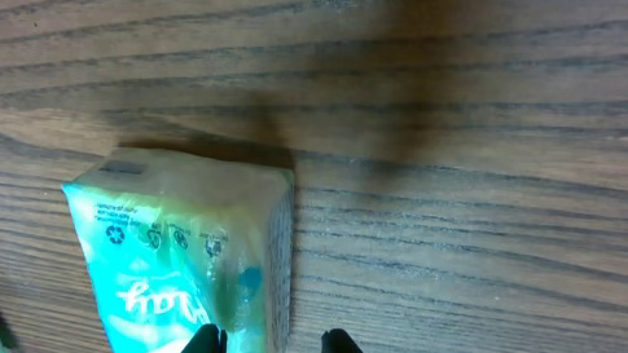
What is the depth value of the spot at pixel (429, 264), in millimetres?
115

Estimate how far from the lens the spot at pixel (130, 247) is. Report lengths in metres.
0.094

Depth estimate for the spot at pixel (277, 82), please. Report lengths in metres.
0.099

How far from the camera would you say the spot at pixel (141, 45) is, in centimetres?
10.1

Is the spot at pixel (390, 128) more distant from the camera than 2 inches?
Yes

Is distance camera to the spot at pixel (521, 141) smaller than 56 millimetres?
No

